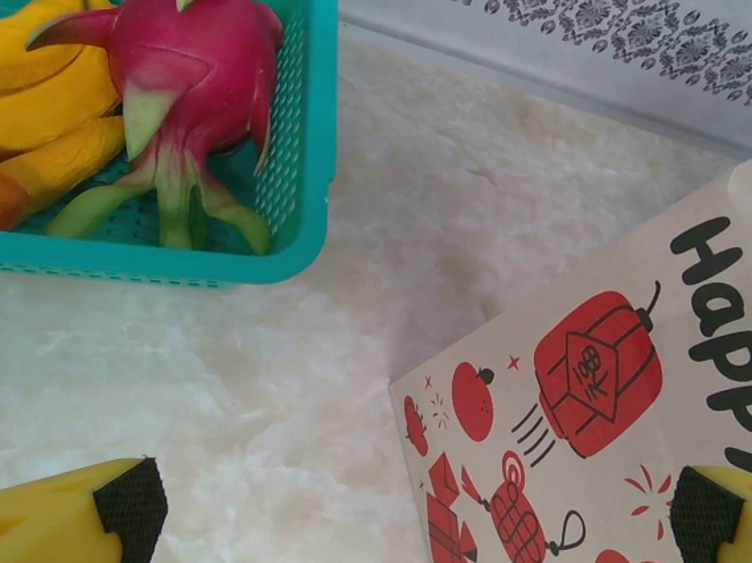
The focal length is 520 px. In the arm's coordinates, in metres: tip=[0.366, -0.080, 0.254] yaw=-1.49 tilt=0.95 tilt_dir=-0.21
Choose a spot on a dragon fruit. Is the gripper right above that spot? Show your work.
Dragon fruit: at (187, 72)
Spot straight below the gripper: (262, 522)
Error right in the image ~ -0.078 m
Error up in the image ~ 0.221 m
Image right, in the arm's axes = (cos(yaw), sin(yaw)) = (cos(-1.49), sin(-1.49)) = (0.081, -0.997)
Image up, in the arm's axes = (-sin(yaw), cos(yaw)) = (0.997, 0.081)
Move = error right * image right + error up * image up = -0.078 * (0.081, -0.997) + 0.221 * (0.997, 0.081) = (0.214, 0.096) m
Goal = tip + move = (0.366, -0.080) + (0.214, 0.096) = (0.580, 0.016) m
Distance to move = sqrt(0.214**2 + 0.096**2) = 0.235 m
Lined up (within 0.02 m)? 0.235 >= 0.02, so no
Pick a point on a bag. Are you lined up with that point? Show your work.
Bag: at (635, 415)
Spot straight below the gripper: (262, 522)
Error right in the image ~ 0.084 m
Error up in the image ~ 0.027 m
Image right, in the arm's axes = (cos(yaw), sin(yaw)) = (cos(-1.49), sin(-1.49)) = (0.081, -0.997)
Image up, in the arm's axes = (-sin(yaw), cos(yaw)) = (0.997, 0.081)
Move = error right * image right + error up * image up = 0.084 * (0.081, -0.997) + 0.027 * (0.997, 0.081) = (0.034, -0.082) m
Goal = tip + move = (0.366, -0.080) + (0.034, -0.082) = (0.400, -0.162) m
Distance to move = sqrt(0.034**2 + (-0.082)**2) = 0.089 m
Lined up (within 0.02 m)? 0.089 >= 0.02, so no
